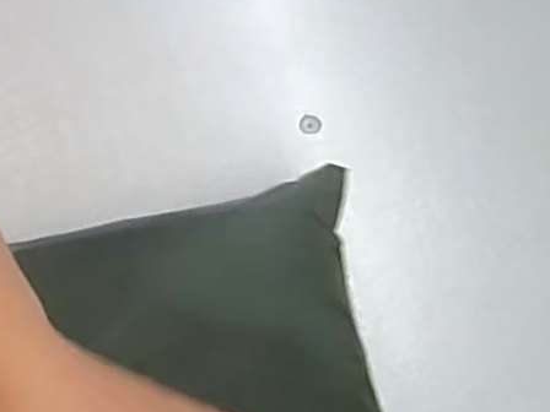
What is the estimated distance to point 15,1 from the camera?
0.548 meters

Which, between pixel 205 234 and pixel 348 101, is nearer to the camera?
pixel 205 234

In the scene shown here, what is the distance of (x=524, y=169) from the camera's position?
1.766 ft

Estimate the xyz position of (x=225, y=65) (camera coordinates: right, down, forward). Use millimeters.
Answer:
(-35, -96, 538)

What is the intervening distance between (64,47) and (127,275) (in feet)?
0.669

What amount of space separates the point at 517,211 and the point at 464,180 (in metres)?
0.039

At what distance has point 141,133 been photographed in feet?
1.694

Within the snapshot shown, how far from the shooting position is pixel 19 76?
524 millimetres

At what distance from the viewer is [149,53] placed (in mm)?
537

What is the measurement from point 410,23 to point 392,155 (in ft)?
0.352

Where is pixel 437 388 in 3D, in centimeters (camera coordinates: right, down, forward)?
(9.9, 11.2, 48.1)

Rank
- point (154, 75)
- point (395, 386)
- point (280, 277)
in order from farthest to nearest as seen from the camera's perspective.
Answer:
point (154, 75) → point (395, 386) → point (280, 277)

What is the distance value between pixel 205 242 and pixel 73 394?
0.432 feet

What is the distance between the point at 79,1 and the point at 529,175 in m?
0.331

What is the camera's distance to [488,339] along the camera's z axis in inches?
19.49

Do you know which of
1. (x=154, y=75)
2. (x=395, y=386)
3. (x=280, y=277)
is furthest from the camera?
(x=154, y=75)

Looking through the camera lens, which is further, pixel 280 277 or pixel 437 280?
pixel 437 280

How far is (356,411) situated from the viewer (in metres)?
0.399

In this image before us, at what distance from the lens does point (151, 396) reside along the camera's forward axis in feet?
1.105

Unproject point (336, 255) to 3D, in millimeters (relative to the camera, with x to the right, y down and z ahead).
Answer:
(34, 28, 441)

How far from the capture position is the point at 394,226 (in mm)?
512

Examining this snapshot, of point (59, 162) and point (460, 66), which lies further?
point (460, 66)
